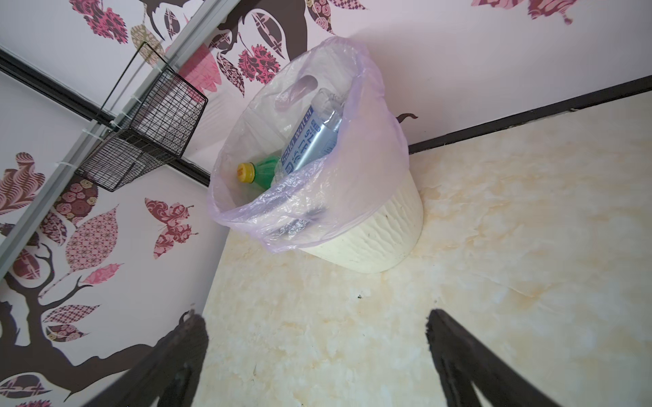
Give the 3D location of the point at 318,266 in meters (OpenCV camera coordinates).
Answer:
(0.003, 0.160, 0.530)

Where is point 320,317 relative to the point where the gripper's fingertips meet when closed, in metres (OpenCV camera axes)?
(0.009, 0.189, 0.375)

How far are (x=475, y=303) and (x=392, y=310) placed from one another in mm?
124

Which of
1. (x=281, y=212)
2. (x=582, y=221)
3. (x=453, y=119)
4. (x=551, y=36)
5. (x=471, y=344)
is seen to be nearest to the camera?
(x=471, y=344)

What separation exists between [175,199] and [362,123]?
2.508 ft

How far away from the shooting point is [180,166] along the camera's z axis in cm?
77.3

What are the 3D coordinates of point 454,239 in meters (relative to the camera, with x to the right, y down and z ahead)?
(0.234, 0.073, 0.386)

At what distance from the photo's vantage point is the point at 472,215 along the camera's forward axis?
0.39 metres

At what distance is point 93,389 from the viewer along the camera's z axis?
553 mm

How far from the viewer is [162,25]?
1.356 ft

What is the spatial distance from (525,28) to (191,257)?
0.96 metres

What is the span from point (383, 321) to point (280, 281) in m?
0.28

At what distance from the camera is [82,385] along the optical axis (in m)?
0.54

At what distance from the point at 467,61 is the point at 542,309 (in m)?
0.36

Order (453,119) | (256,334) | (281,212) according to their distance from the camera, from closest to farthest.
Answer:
(281,212), (453,119), (256,334)

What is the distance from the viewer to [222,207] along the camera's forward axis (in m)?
0.30

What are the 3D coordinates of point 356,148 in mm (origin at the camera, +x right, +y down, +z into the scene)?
(34, -36, 194)

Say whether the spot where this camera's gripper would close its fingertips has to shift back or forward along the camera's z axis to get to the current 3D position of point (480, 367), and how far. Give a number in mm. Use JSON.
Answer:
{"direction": "back", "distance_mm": 29}

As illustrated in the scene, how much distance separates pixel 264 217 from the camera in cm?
21.5

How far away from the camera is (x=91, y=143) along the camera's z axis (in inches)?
23.31

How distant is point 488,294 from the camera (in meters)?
0.33

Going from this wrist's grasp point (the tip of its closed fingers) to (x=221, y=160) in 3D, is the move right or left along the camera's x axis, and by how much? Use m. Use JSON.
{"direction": "left", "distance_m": 0.152}

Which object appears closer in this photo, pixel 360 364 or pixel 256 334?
pixel 360 364

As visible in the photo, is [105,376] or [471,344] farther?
[105,376]

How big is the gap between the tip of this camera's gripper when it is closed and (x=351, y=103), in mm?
176

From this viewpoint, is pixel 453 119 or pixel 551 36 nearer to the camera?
pixel 551 36

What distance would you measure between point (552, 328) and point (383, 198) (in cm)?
27.3
